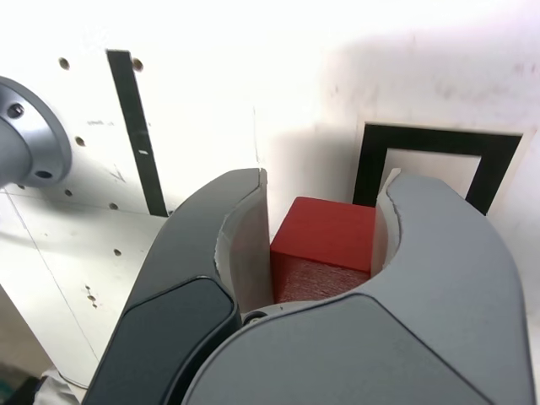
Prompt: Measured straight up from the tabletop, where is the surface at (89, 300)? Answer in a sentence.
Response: Its height is 0 millimeters.

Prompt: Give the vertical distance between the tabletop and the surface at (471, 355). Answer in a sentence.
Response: Its height is 192 millimeters.

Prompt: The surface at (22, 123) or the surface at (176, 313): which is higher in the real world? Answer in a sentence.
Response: The surface at (176, 313) is higher.

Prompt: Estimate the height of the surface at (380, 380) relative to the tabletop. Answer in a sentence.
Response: Its height is 198 millimeters.

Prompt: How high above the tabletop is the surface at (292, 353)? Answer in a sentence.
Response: Its height is 196 millimeters.

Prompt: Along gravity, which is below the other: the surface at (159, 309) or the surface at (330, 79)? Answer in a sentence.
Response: It's the surface at (330, 79).

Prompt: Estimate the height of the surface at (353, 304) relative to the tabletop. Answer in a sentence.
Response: Its height is 185 millimeters.

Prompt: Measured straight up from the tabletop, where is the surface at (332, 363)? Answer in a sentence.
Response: It's 197 millimeters up.

